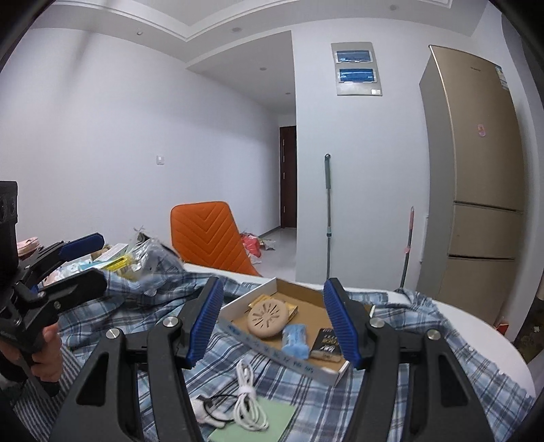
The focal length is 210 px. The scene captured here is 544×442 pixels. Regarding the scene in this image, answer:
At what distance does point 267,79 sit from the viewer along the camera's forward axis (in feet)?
7.744

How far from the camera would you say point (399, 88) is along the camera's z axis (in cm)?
101.2

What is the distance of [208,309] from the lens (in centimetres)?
9.2

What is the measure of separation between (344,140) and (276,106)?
2.917m

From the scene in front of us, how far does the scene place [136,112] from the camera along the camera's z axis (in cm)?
137.7

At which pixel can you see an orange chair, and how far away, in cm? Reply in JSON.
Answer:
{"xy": [207, 234], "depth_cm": 104.2}

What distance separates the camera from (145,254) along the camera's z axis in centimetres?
38.5

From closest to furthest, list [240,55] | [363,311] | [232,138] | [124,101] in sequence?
[363,311] → [124,101] → [240,55] → [232,138]

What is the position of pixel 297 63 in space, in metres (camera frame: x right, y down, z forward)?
(0.207, -1.306, 1.278)

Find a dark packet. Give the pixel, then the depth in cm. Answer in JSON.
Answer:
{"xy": [328, 343], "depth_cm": 29.0}

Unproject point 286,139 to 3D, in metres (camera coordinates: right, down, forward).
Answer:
(0.313, -1.860, 4.168)

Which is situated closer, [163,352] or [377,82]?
[163,352]

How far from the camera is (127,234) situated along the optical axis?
4.930 feet

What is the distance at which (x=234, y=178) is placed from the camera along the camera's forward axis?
2952mm

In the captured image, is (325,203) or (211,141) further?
(211,141)

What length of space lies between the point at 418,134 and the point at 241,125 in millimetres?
2587

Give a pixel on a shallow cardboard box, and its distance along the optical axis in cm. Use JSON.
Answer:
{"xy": [268, 289], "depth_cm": 46.7}

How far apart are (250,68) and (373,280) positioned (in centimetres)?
263.8

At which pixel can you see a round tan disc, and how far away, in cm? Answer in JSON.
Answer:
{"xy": [267, 317], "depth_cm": 35.6}

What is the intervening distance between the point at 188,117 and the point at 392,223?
2.254 m

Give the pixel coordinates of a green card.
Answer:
[277, 418]

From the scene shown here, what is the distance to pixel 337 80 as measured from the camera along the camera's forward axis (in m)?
1.193

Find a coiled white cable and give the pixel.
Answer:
(246,401)
